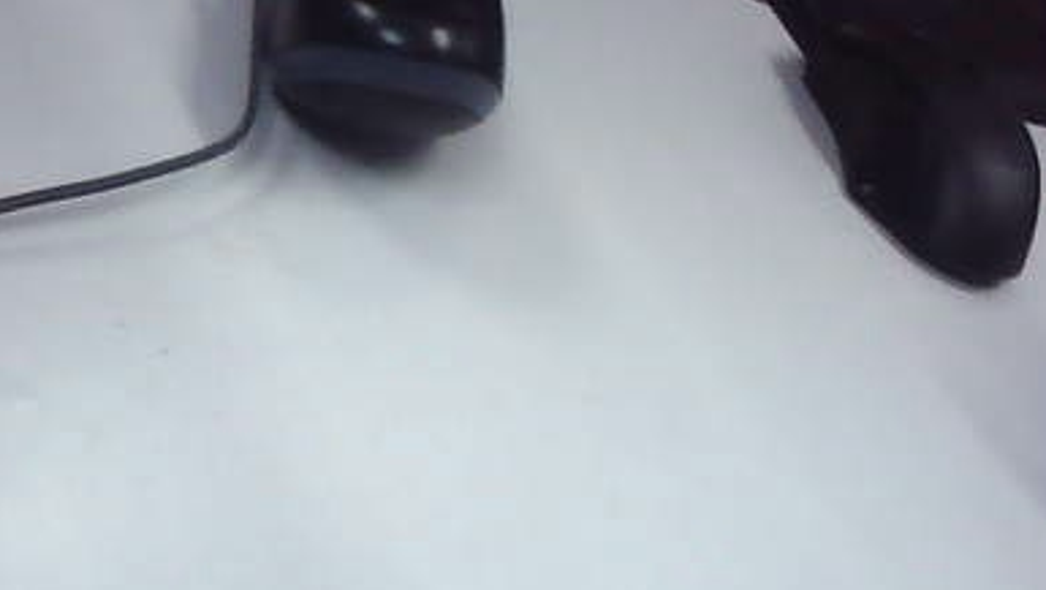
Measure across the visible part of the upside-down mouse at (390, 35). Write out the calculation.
Real size: about 5.3 cm
Edges: (275, 19), (504, 51)
Apparent size = sqrt((504 - 275)^2 + (51 - 19)^2) = 231 px
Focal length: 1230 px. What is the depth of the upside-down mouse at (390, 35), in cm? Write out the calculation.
Depth = focal length * real size / apparent size = 1230 * 5.3 / 231 = 28.2 cm
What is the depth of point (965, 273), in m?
0.401
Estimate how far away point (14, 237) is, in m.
0.248
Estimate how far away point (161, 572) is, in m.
0.214
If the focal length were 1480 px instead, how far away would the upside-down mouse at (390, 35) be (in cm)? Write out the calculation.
Depth = focal length * real size / apparent size = 1480 * 5.3 / 231 = 34.0 cm
